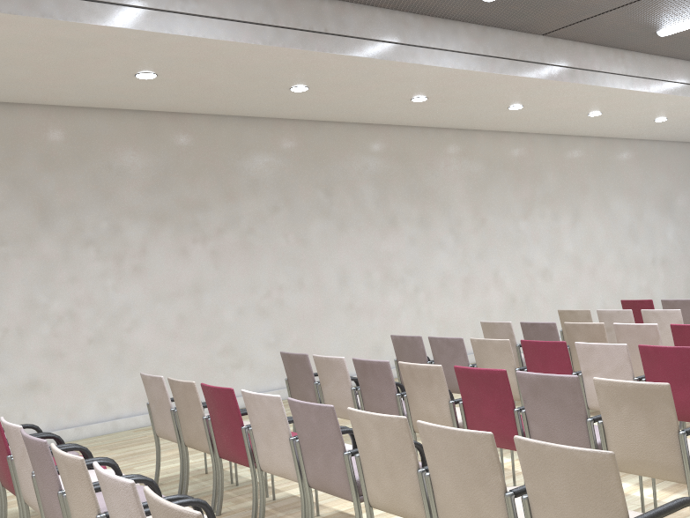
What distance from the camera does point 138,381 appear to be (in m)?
8.70

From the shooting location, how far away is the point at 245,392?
4.66 meters

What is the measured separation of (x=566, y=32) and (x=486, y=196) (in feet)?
12.1

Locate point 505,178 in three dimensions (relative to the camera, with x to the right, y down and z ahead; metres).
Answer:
(2.53, -1.27, 12.23)

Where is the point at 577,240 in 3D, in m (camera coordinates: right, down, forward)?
(3.96, -0.31, 13.17)

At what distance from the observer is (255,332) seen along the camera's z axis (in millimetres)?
9562

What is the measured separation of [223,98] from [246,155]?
120 cm

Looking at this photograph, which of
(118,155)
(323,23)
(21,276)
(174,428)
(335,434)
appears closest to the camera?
(335,434)

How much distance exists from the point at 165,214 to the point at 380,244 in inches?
122

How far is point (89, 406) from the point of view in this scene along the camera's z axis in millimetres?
8384

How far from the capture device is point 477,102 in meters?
9.75

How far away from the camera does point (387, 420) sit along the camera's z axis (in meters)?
3.55

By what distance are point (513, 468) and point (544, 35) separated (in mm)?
5369

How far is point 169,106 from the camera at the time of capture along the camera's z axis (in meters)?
8.72

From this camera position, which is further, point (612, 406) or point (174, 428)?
point (174, 428)

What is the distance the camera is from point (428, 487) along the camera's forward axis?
3410 mm

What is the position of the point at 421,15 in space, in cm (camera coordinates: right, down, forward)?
(76, -241, 769)

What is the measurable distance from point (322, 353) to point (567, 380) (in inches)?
239

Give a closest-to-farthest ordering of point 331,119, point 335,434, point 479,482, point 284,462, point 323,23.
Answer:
1. point 479,482
2. point 335,434
3. point 284,462
4. point 323,23
5. point 331,119

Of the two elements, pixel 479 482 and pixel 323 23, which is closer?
pixel 479 482

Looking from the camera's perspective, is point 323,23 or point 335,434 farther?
point 323,23

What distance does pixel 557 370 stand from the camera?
590 cm

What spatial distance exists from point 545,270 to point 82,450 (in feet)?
30.6
